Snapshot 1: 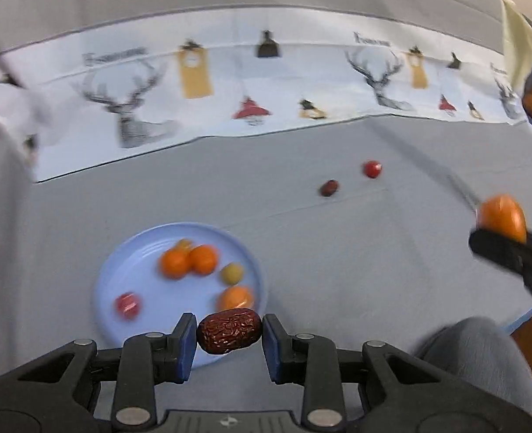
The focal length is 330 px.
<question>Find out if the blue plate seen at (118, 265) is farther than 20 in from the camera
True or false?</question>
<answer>False</answer>
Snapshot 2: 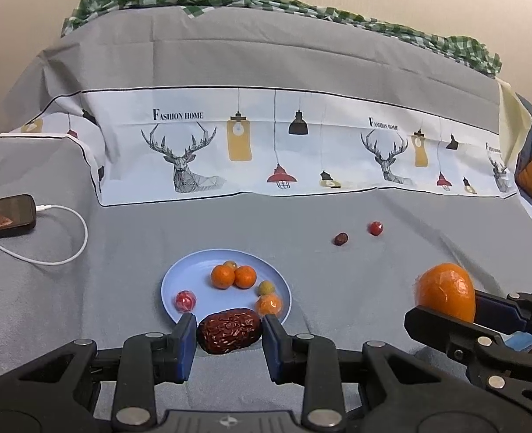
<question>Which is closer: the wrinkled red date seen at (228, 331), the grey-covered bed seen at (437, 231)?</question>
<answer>wrinkled red date</answer>
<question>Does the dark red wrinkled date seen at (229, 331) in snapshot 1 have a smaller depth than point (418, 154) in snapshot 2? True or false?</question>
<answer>True</answer>
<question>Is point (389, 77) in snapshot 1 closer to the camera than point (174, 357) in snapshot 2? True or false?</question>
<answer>False</answer>
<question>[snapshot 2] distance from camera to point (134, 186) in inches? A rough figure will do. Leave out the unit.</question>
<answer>28</answer>
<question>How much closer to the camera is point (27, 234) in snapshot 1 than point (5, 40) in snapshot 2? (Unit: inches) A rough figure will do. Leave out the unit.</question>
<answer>10</answer>
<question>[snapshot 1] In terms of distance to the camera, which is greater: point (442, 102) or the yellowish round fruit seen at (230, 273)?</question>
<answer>point (442, 102)</answer>
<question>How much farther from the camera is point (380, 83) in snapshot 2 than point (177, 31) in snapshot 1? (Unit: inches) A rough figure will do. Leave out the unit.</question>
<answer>13</answer>
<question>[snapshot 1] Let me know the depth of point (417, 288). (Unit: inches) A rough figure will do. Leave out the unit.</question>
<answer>16</answer>
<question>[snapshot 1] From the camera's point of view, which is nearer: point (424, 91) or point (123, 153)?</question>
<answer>point (123, 153)</answer>
